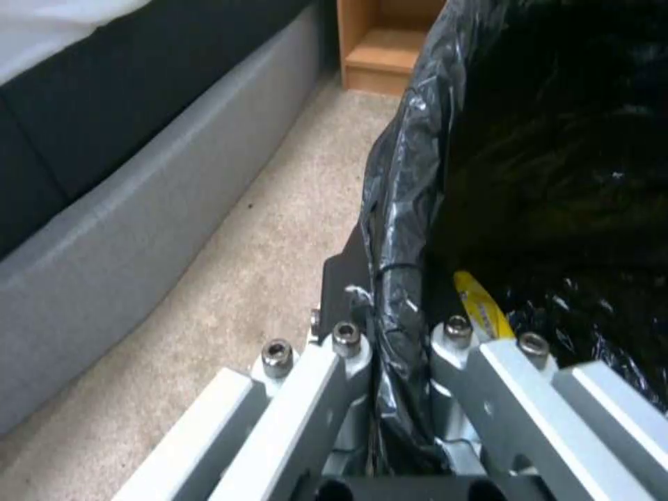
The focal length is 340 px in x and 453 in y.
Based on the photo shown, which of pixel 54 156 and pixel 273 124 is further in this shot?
pixel 273 124

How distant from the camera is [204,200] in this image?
0.606 m

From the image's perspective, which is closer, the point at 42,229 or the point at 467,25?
the point at 467,25

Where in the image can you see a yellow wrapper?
(480,307)

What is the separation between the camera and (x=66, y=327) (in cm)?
45.3

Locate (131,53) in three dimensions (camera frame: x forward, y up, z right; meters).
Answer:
(0.448, 0.202, -0.270)

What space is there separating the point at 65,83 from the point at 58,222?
0.128 m

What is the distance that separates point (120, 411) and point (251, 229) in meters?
0.310

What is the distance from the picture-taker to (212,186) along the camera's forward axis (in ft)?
2.027

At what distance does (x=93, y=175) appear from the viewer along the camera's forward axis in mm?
451

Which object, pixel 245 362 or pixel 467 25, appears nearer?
pixel 467 25

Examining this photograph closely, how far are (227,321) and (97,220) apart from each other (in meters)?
0.206

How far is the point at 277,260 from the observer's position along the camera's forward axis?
605 millimetres

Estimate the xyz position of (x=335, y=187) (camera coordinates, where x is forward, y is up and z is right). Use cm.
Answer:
(70.7, 10.4, 0.5)

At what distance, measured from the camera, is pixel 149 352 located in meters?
0.517

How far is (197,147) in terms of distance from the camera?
22.04 inches

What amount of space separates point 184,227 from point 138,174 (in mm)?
111

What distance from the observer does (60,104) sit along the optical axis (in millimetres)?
395
